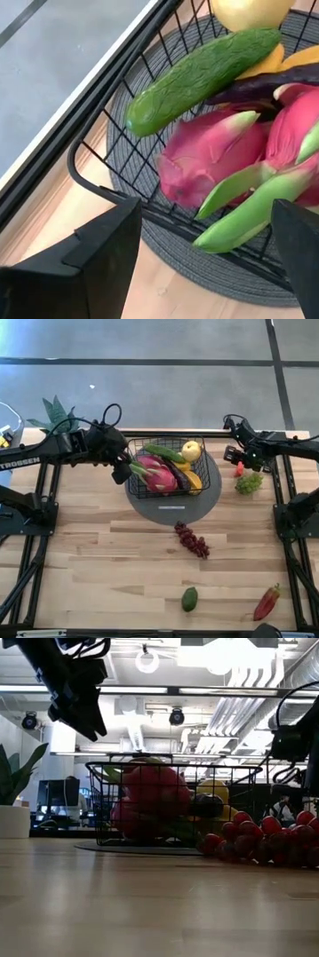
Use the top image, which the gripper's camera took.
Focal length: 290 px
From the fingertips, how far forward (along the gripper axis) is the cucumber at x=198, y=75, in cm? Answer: 14.7cm.
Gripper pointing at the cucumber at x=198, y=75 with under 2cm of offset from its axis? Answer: No.
